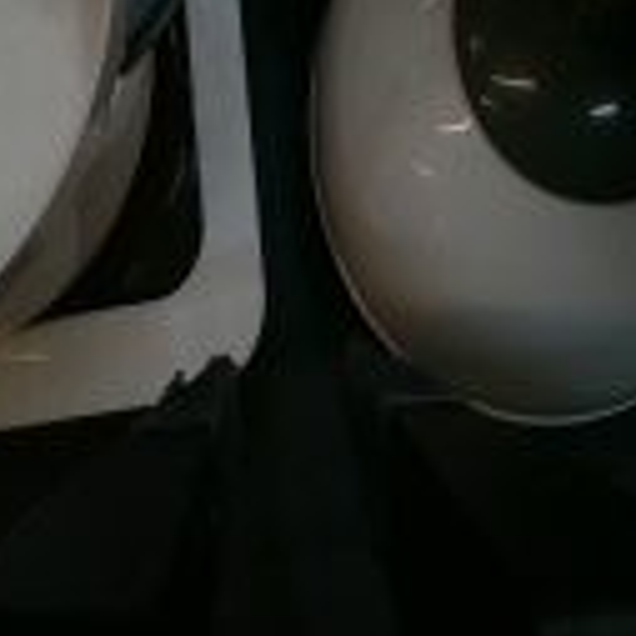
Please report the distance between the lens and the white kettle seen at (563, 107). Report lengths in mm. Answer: approximately 153mm
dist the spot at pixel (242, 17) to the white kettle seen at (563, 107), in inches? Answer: approximately 4in
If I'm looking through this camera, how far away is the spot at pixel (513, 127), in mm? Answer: approximately 156mm
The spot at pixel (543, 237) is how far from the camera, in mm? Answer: approximately 162mm
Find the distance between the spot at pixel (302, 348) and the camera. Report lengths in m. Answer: approximately 0.22m
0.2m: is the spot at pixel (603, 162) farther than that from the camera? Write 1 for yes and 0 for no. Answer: 0
